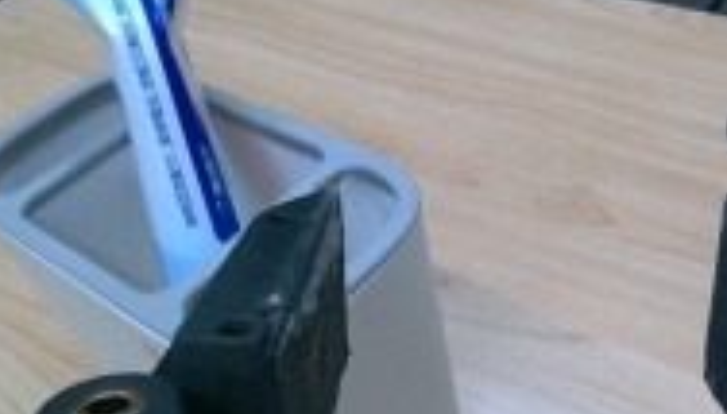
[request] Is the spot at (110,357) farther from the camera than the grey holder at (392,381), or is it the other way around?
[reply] the spot at (110,357)
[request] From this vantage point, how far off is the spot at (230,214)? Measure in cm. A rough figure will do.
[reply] 25 centimetres
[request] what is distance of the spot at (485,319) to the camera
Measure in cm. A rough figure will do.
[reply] 33 centimetres
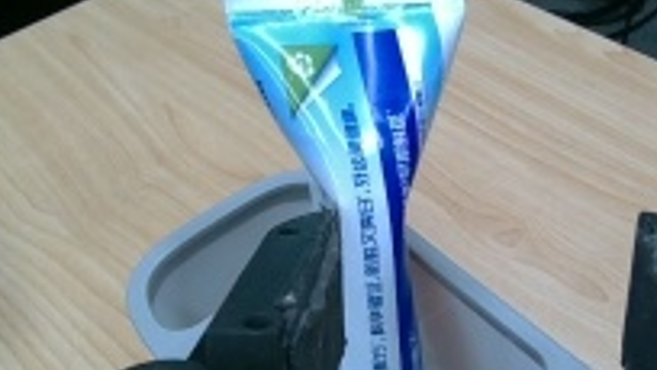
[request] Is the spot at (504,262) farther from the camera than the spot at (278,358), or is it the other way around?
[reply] the spot at (504,262)
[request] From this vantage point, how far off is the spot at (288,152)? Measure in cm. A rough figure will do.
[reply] 41 centimetres
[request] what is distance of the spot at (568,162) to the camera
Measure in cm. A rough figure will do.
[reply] 38 centimetres
